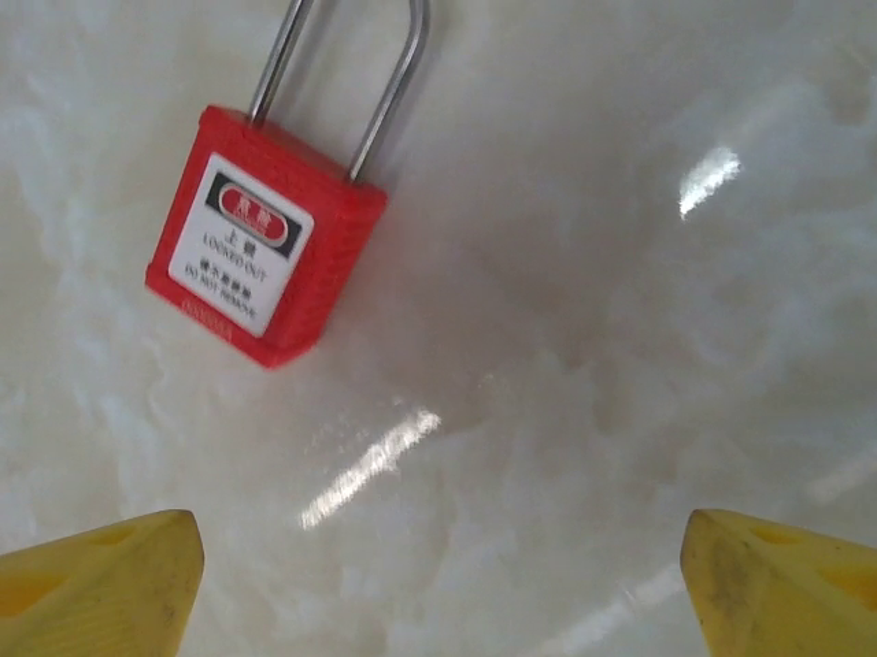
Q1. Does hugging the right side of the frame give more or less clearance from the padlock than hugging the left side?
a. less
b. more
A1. b

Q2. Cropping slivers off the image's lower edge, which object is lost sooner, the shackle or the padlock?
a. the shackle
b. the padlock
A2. b

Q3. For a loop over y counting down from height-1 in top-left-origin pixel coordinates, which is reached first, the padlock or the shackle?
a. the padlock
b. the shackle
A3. a

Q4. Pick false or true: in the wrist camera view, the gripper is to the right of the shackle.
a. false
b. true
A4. b

